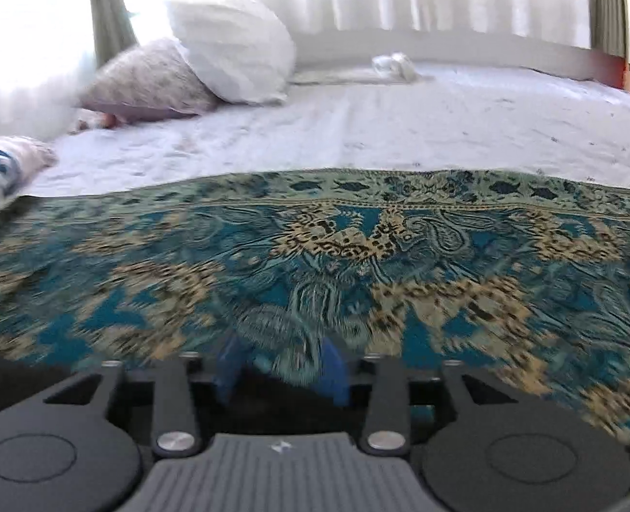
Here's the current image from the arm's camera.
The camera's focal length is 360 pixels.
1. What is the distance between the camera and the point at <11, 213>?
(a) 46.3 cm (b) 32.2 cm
(a)
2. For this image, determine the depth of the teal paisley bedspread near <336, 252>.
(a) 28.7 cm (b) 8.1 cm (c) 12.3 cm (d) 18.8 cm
(a)
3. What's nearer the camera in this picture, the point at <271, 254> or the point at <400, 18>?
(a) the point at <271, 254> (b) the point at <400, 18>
(a)
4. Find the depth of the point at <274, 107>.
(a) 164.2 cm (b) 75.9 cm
(b)
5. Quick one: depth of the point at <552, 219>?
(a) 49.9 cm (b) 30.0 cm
(b)
